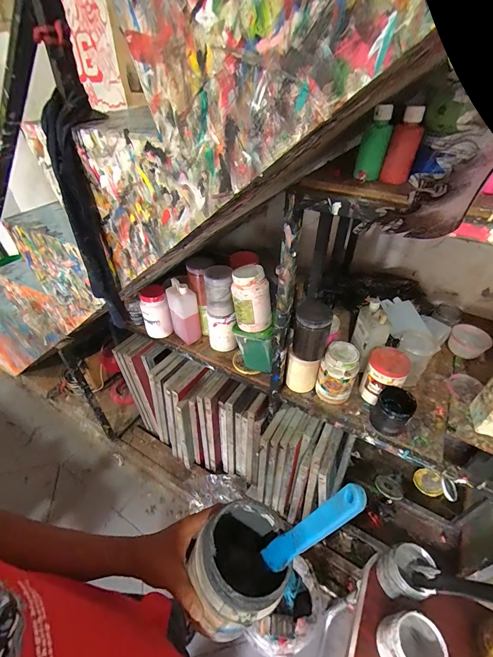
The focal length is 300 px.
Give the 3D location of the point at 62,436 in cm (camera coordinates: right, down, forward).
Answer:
(-95.9, 56.6, 159.3)

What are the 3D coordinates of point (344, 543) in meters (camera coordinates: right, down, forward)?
(0.378, 0.827, 1.173)

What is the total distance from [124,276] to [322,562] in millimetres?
1218

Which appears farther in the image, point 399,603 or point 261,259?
point 261,259

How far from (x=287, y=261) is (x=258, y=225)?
0.792 meters

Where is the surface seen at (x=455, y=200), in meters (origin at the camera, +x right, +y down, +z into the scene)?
(0.197, -0.121, 0.287)

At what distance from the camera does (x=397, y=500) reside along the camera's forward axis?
4.145 feet

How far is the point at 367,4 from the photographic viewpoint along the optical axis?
0.236 meters

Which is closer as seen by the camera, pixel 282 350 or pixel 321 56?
pixel 321 56

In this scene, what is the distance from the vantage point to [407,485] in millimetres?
1328

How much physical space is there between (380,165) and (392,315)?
0.596 meters

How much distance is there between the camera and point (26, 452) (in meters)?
1.574

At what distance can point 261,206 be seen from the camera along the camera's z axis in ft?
4.123

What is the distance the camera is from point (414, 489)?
51.70 inches

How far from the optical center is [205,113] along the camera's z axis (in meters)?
0.345

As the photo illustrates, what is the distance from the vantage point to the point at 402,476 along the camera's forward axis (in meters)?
1.338

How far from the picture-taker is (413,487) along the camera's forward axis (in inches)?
51.95

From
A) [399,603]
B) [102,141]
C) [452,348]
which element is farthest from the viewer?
[452,348]

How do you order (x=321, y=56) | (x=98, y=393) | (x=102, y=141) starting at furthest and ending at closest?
(x=98, y=393) > (x=102, y=141) > (x=321, y=56)

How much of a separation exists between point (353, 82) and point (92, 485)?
174.7 cm

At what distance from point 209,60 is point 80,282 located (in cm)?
56.7

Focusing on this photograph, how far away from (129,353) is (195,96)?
38.71 inches
